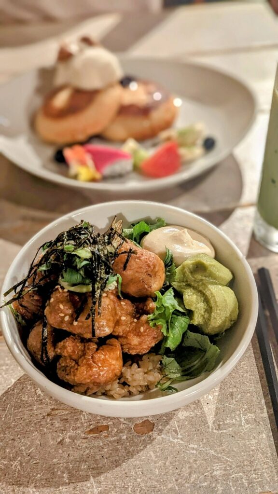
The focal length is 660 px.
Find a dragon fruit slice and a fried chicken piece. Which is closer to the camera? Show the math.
Dragon fruit slice: pixel (110, 160), depth ≈ 60.9 cm
Fried chicken piece: pixel (82, 324), depth ≈ 38.3 cm
Depths: 38.3 < 60.9
Answer: fried chicken piece
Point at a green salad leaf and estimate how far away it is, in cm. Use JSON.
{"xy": [169, 319], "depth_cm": 39.8}
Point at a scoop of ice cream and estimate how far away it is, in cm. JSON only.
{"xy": [88, 68], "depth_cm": 66.6}
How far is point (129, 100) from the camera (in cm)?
67.1
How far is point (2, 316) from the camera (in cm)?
39.8
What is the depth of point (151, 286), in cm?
40.1
